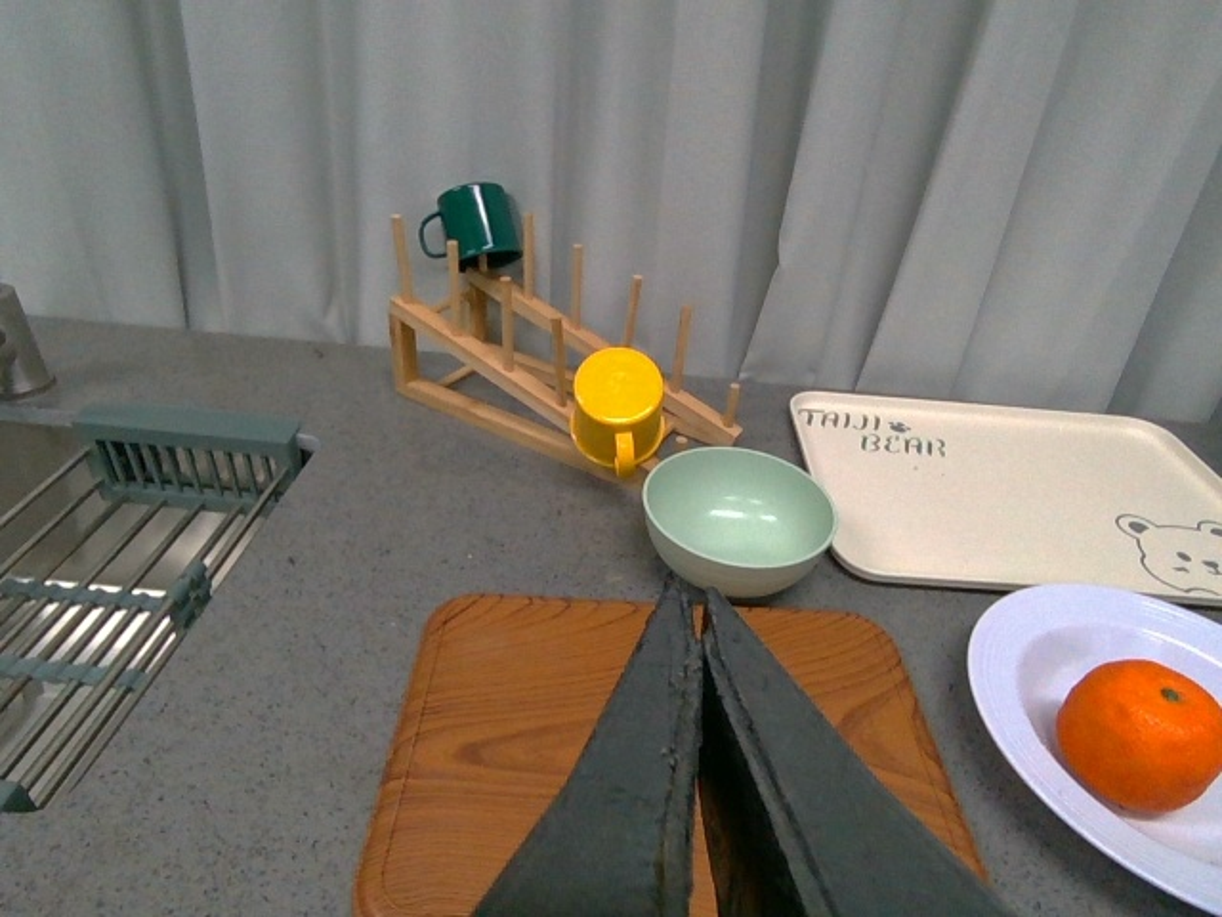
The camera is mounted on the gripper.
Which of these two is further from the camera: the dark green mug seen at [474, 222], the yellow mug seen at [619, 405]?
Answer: The dark green mug.
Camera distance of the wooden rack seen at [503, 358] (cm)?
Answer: 66.8 centimeters.
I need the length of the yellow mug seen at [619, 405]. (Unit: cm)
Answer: 9.8 centimeters.
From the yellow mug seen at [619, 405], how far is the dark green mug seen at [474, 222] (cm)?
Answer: 26.9 centimeters.
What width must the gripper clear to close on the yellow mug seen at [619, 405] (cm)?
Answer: 6.7 centimeters.
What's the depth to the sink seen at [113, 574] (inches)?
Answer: 24.1 inches.
